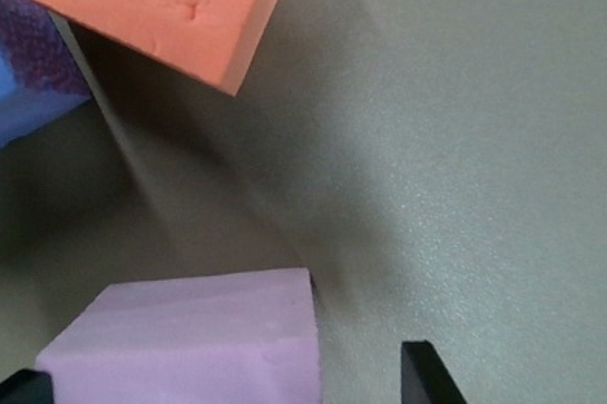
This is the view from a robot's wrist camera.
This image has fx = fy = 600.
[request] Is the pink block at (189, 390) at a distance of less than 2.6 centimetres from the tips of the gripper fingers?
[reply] no
